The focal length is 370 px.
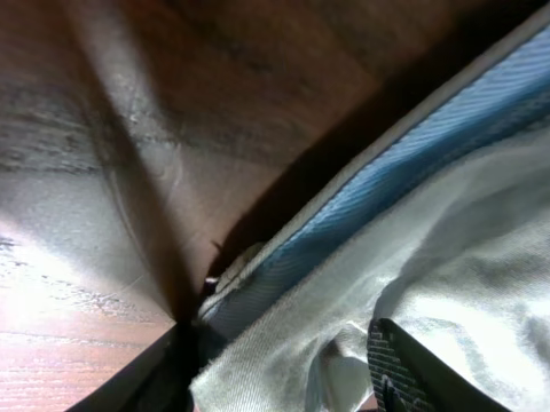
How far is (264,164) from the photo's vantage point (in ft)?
0.201

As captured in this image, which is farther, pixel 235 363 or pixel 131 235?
pixel 235 363

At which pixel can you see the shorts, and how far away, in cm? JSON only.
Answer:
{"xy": [511, 242], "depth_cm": 9.5}

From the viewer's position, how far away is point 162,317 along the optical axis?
9.2 centimetres

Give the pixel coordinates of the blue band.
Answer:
[454, 137]

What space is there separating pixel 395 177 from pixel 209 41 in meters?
0.043

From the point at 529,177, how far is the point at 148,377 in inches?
3.59

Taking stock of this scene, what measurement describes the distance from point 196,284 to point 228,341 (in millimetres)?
17

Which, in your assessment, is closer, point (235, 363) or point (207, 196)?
point (207, 196)

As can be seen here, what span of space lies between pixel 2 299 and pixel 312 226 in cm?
6.1

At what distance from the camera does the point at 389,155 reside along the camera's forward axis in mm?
64

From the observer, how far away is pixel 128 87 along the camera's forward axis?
0.148ft

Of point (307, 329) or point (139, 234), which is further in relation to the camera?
point (307, 329)

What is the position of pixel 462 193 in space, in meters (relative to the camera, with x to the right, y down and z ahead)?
(0.042, -0.003, 0.082)

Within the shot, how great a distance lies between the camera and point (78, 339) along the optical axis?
9.1 centimetres

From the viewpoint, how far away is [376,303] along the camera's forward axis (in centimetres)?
10.3

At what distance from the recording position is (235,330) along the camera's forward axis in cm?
8.8

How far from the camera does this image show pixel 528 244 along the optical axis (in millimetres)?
96

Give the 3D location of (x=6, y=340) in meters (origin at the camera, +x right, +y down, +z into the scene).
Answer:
(-0.061, 0.030, 0.085)
